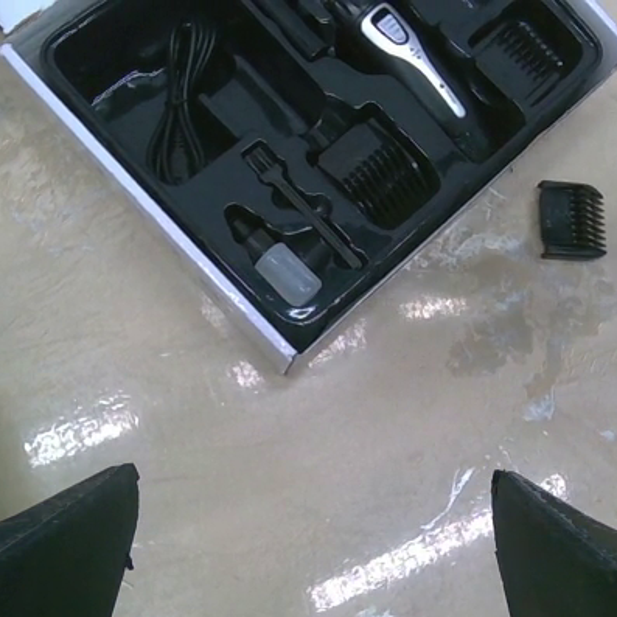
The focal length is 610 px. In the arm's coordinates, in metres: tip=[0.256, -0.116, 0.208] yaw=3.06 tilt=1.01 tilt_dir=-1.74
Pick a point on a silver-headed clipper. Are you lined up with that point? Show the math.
Silver-headed clipper: at (407, 42)
Spot straight below the gripper: (277, 476)
Gap right in the image ≈ 0.064 m
Gap up in the image ≈ 0.237 m
Image right, in the arm's axes = (cos(yaw), sin(yaw)) = (cos(3.06), sin(3.06)) = (-0.997, 0.082)
Image up, in the arm's axes = (-sin(yaw), cos(yaw)) = (-0.082, -0.997)
Move = gap right × image right + gap up × image up = 0.064 × (-0.997, 0.082) + 0.237 × (-0.082, -0.997) = (-0.083, -0.231) m
Goal = tip + move = (0.256, -0.116) + (-0.083, -0.231) = (0.173, -0.347) m
Distance to move = √((-0.083)² + (-0.231)²) = 0.245 m
Lined up (within 0.02 m)? 0.245 ≥ 0.02, so no
